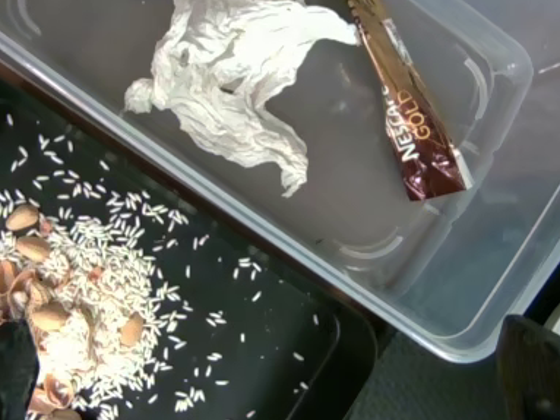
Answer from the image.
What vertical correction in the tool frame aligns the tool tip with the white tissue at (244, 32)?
31 millimetres up
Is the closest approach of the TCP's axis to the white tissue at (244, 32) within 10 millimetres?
no
